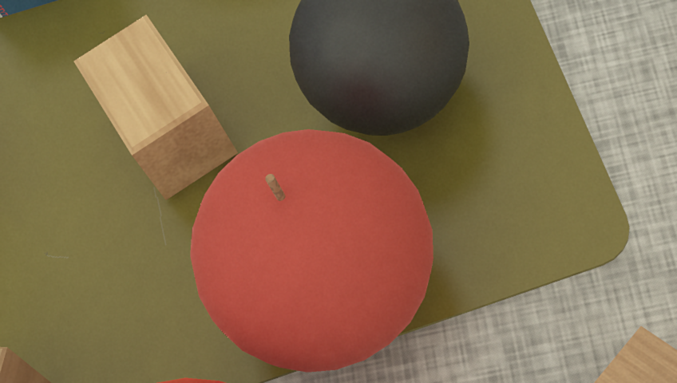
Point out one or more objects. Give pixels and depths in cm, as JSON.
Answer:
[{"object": "ball", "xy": [378, 61], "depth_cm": 36.8}]

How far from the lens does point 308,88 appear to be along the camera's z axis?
1.265ft

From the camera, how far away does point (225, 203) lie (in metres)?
0.341

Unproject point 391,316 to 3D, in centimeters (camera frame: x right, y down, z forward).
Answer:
(1.4, 3.4, 34.1)

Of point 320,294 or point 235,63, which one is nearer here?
point 320,294

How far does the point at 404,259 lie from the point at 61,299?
0.438ft

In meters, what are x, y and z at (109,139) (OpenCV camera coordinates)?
(-0.080, -0.018, 0.441)

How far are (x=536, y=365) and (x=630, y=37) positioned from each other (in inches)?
4.62

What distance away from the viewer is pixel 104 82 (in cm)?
41.0

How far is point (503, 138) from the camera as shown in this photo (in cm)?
40.1

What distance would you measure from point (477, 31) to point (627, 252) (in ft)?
0.318

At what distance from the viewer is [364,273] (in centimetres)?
33.0

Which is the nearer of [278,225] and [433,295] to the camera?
[278,225]

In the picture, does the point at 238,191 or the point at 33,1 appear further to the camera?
the point at 33,1

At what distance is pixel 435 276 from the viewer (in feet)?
1.258

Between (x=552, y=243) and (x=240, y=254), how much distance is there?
0.102m

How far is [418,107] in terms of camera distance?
0.380 m

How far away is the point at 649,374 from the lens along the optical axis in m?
0.331
